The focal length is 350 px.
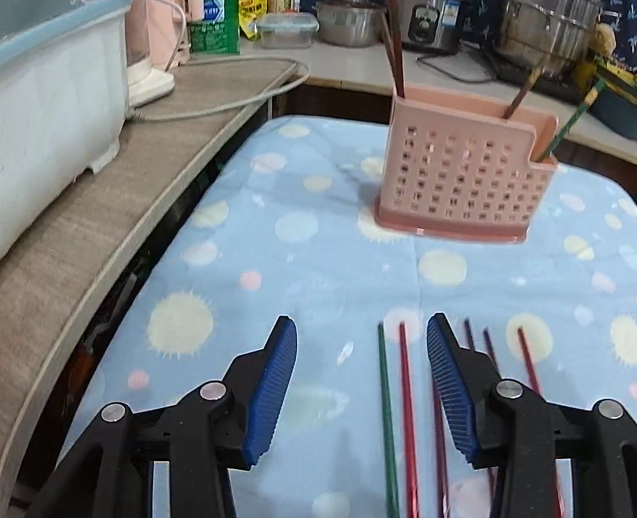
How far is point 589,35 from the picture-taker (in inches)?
21.63

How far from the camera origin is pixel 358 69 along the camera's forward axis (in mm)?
657

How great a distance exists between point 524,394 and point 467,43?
1266 mm

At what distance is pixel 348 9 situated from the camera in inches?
27.66

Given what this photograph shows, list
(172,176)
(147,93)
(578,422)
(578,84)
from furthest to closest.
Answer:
(578,84) → (147,93) → (172,176) → (578,422)

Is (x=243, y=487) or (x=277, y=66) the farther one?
(x=277, y=66)

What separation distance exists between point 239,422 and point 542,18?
91.6cm

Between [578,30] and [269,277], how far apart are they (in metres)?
0.886

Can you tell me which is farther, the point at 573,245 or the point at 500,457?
the point at 573,245

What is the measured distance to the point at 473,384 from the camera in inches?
3.08

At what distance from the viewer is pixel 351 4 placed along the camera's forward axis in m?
0.715

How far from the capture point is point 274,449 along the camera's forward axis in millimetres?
225

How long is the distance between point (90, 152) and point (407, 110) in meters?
0.318

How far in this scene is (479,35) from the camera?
37.08 inches

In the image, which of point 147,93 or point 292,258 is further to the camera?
point 147,93

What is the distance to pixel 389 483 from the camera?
20.7cm

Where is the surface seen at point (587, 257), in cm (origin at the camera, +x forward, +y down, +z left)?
(34.6, 0.6, -33.1)

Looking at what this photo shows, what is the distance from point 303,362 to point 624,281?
1.293 ft

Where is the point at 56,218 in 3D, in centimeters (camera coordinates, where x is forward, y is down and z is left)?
(28.4, -3.3, 26.8)

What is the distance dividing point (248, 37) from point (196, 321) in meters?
0.833

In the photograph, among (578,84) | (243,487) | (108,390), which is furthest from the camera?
(578,84)

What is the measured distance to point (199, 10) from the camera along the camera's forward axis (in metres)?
0.499

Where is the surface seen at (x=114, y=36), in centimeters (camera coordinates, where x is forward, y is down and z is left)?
(25.3, -20.8, 20.9)
